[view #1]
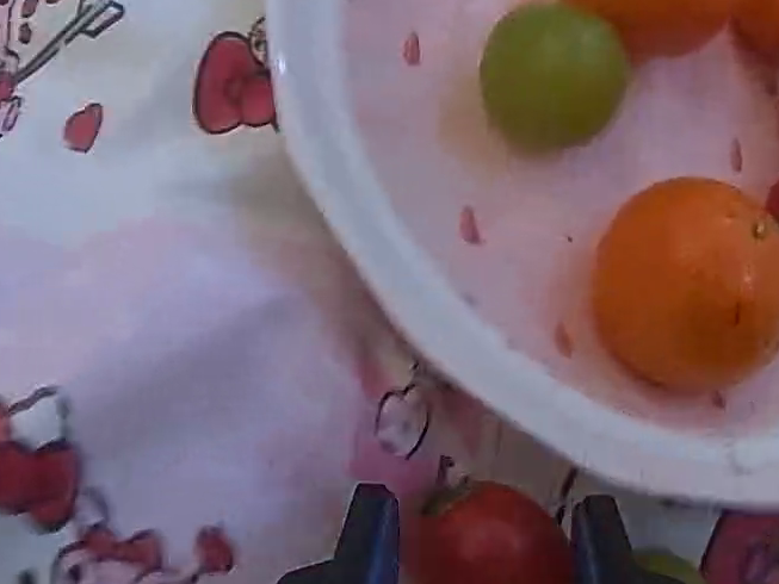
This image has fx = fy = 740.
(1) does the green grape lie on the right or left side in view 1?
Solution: Right
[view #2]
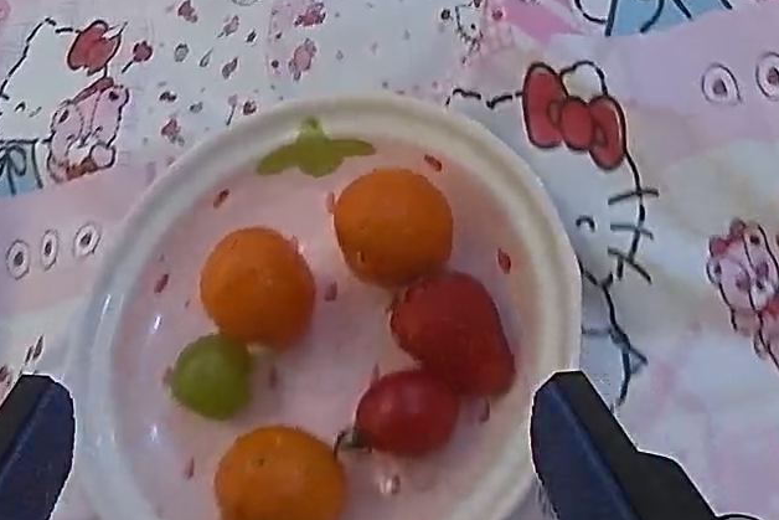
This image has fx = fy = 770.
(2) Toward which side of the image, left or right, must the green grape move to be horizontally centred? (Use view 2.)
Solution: Right
